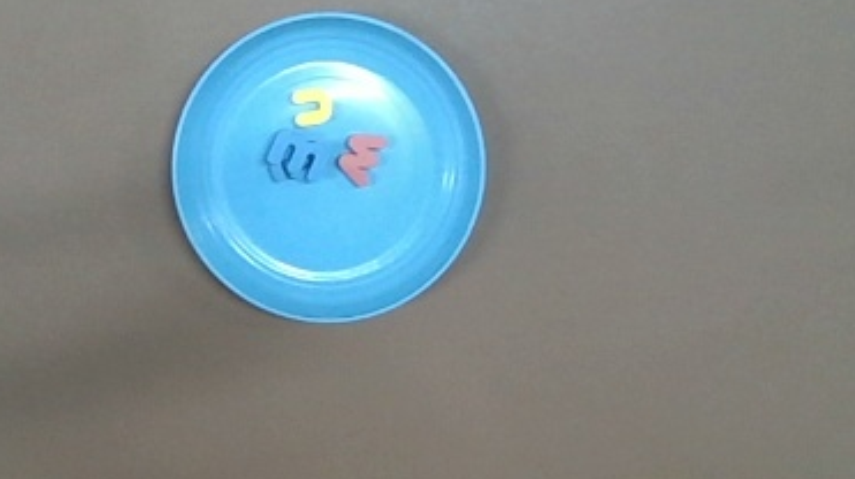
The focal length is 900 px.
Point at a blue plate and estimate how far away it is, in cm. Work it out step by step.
Pixel: (328, 153)
Edge pixels: (173, 168), (485, 168)
Span in the image = 485 − 173 = 312 px
Actual span ≈ 19.7 cm
Depth = focal length × actual span ÷ span in the image = 900 × 19.7 ÷ 312 = 56.8 cm
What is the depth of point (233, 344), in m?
0.60
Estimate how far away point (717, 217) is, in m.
0.60
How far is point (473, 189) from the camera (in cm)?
57.1
